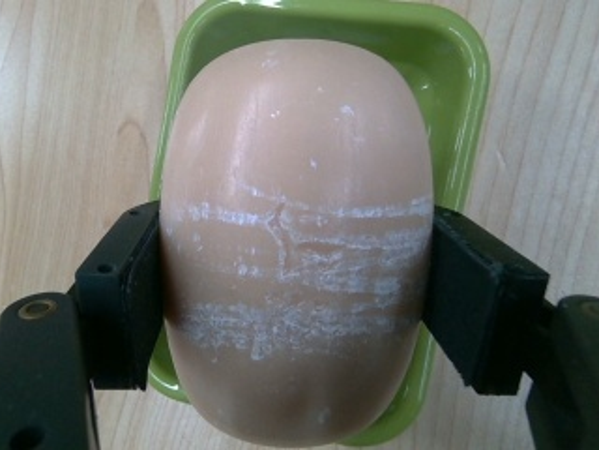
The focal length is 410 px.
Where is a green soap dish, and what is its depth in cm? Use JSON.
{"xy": [414, 32], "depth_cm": 11.4}
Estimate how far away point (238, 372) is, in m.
0.082
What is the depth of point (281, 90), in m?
0.076
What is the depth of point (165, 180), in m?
0.086
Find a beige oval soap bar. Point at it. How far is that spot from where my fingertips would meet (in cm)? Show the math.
Where the fingertips would meet: pixel (284, 248), depth ≈ 11.2 cm
Beige oval soap bar: pixel (298, 186), depth ≈ 7.4 cm
Ahead = object depth − fingertip depth = 7.4 − 11.2 = -3.8 cm
Right of the fingertips ≈ -0.1 cm
Down from the fingertips ≈ -1.4 cm
Distance = √(ahead² + right² + down²) = √((-3.8)² + (-0.1)² + (-1.4)²) = 4.1 cm
